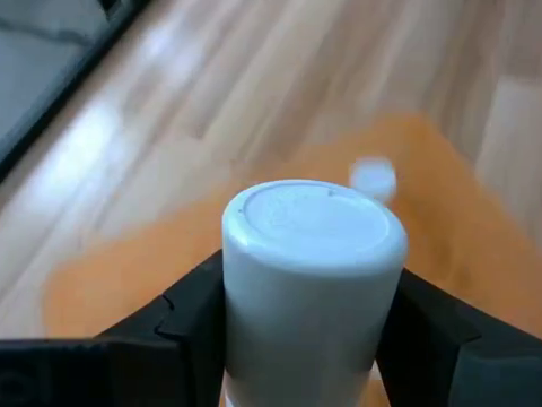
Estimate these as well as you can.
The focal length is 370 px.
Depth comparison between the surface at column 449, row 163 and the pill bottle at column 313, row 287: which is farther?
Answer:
surface at column 449, row 163
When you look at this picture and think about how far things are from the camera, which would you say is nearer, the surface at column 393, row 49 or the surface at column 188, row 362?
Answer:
surface at column 188, row 362
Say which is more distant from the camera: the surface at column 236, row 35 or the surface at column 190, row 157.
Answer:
surface at column 236, row 35
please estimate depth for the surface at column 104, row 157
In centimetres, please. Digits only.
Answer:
36.5
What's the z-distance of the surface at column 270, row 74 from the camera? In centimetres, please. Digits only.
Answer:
37.2
